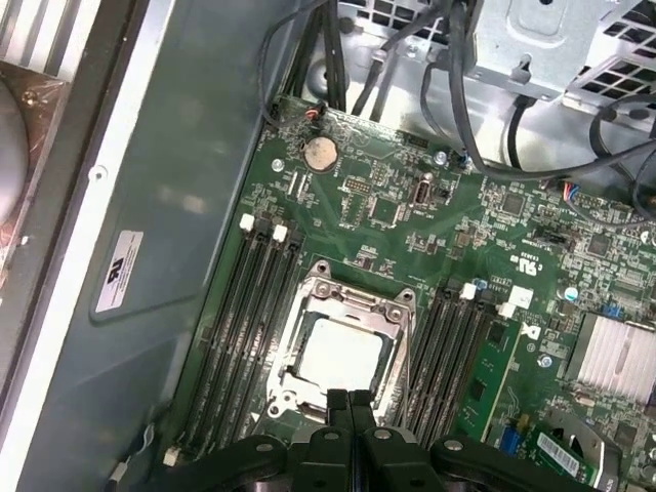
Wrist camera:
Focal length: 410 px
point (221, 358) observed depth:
25.0cm
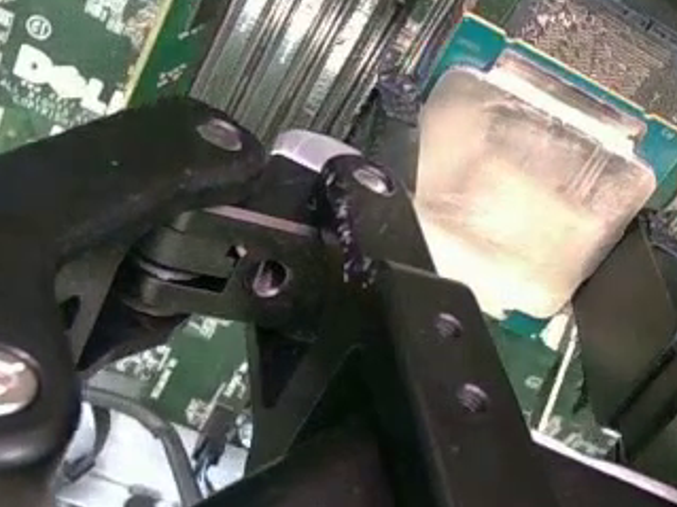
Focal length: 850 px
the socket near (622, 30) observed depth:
16.8cm
